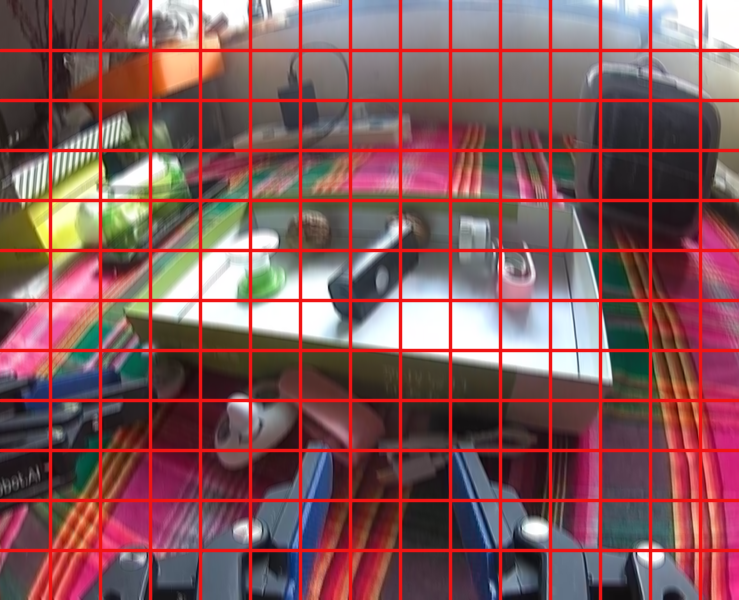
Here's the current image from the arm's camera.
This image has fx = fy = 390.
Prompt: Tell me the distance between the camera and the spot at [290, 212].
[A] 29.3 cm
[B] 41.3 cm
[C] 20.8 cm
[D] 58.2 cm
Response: [A] 29.3 cm

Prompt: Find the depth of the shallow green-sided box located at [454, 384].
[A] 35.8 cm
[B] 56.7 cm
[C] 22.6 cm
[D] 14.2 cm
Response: [D] 14.2 cm

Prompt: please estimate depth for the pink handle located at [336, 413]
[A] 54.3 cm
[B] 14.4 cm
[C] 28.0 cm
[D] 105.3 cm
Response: [B] 14.4 cm

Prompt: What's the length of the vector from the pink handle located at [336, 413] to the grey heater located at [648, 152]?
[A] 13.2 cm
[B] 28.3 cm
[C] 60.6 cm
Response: [B] 28.3 cm

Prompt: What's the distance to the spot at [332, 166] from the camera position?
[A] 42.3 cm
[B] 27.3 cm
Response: [A] 42.3 cm

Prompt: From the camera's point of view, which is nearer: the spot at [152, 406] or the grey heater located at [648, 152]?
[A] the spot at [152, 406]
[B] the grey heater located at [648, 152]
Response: [A] the spot at [152, 406]

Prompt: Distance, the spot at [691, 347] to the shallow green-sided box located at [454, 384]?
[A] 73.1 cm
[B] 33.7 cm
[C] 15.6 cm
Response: [C] 15.6 cm

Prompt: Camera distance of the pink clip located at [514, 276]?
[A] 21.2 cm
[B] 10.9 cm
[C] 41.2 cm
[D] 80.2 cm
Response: [A] 21.2 cm

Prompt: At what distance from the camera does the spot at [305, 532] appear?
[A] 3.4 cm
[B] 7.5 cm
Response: [B] 7.5 cm

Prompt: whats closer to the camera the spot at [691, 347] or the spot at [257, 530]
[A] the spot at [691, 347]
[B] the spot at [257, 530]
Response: [B] the spot at [257, 530]

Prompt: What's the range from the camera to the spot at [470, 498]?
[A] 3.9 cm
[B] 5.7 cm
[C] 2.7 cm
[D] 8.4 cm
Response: [D] 8.4 cm

